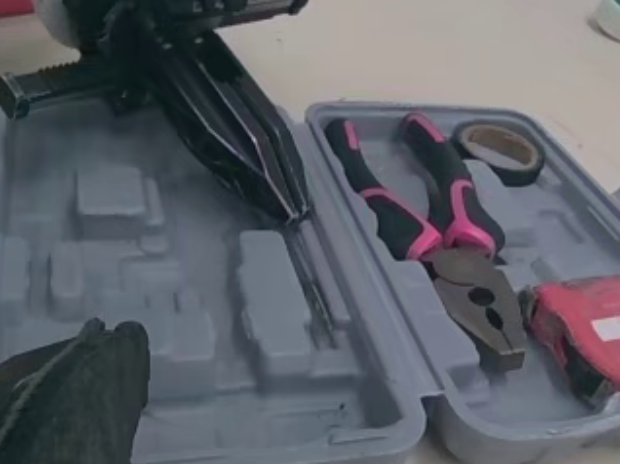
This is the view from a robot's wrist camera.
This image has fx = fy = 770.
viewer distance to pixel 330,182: 28.9 cm.
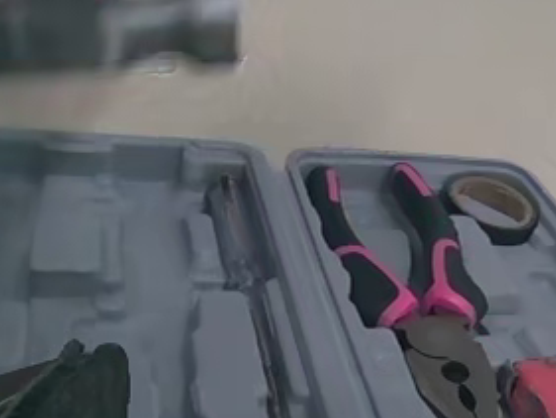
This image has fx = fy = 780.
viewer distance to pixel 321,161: 33.1 cm.
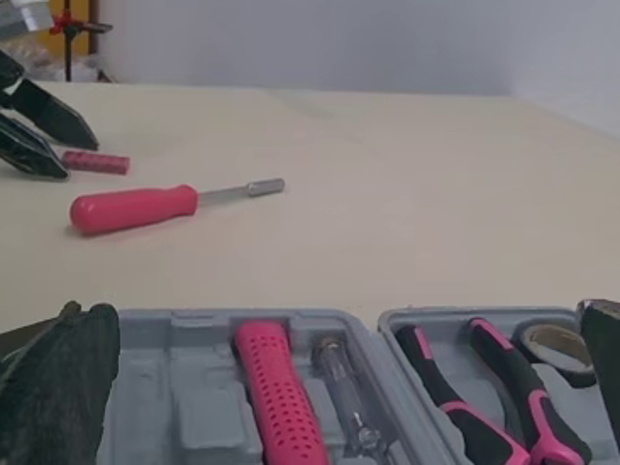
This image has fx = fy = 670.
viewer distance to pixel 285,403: 24.5 cm.
